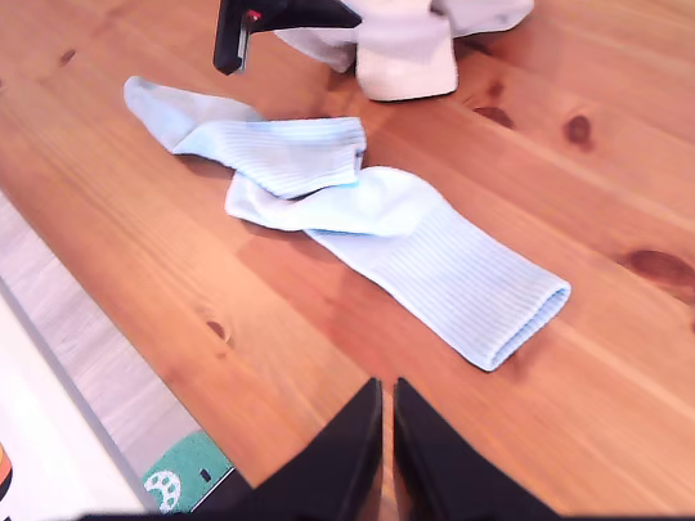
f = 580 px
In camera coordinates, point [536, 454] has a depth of 0.282 m.
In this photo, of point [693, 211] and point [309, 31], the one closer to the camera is point [693, 211].
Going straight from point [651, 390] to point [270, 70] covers 0.364 m.
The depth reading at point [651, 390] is 0.282 m.
